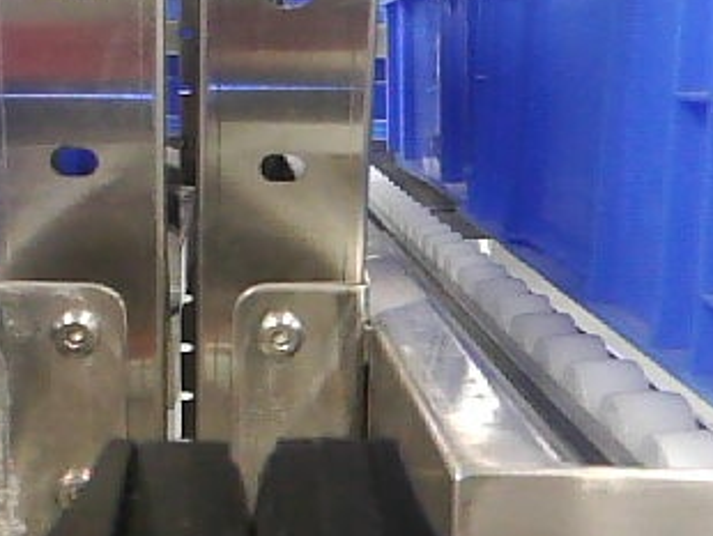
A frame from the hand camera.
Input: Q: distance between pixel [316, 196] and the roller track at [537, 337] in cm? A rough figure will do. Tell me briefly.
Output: Straight-line distance, pixel [316, 196] to the roller track at [537, 337]: 22 centimetres.
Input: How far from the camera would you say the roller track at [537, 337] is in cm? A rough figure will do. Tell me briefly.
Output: The roller track at [537, 337] lies at roughly 49 centimetres from the camera.
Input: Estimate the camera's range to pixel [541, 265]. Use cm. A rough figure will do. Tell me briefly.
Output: Measured from the camera, pixel [541, 265] is 51 centimetres away.
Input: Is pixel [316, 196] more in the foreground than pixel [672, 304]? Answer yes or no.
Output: yes
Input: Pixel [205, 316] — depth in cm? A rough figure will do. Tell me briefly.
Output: Relative to the camera, pixel [205, 316] sits at a depth of 29 centimetres.
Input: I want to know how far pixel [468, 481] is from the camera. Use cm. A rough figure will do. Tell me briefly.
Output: The depth of pixel [468, 481] is 21 centimetres.
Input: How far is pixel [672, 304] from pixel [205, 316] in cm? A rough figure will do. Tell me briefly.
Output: The distance of pixel [672, 304] from pixel [205, 316] is about 16 centimetres.
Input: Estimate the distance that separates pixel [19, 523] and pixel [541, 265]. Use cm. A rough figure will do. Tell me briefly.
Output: In the real scene, pixel [19, 523] and pixel [541, 265] are separated by 26 centimetres, point to point.
